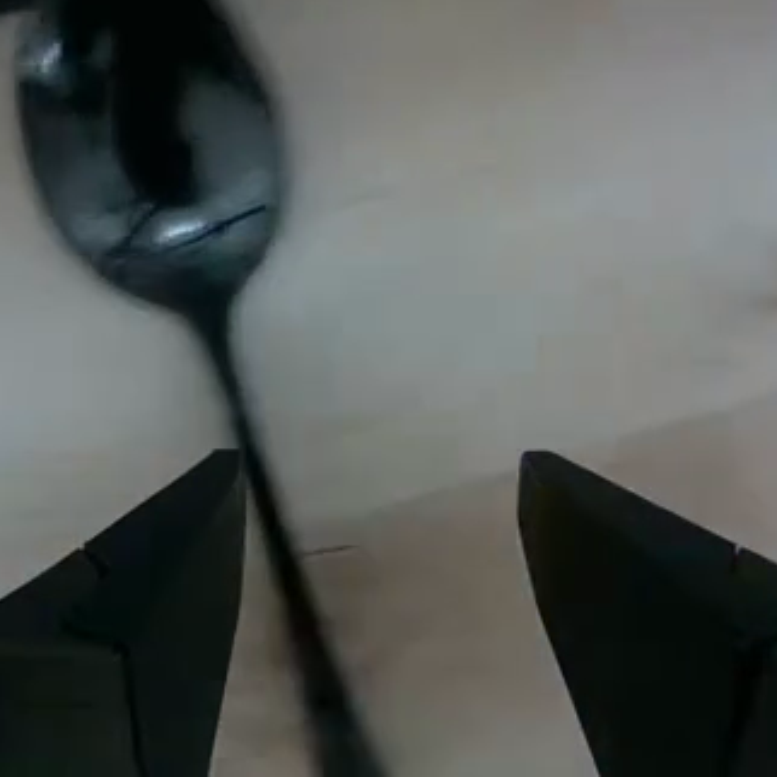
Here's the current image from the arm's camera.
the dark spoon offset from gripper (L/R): Left 3.6 centimetres
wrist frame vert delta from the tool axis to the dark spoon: Up 4.9 centimetres
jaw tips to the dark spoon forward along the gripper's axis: 2.8 centimetres
